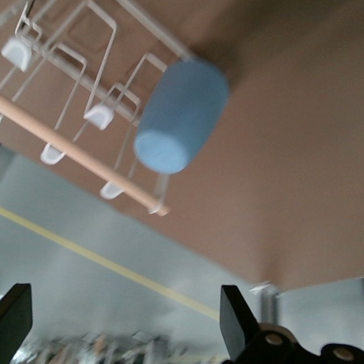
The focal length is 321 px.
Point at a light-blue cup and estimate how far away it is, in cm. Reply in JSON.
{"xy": [179, 117], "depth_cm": 29.9}
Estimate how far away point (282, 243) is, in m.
0.655
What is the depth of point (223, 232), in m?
0.672
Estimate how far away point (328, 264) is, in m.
0.677
